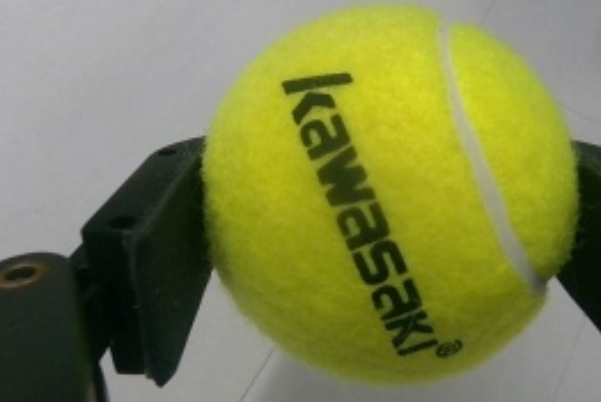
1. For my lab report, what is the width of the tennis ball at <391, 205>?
roughly 0.066 m
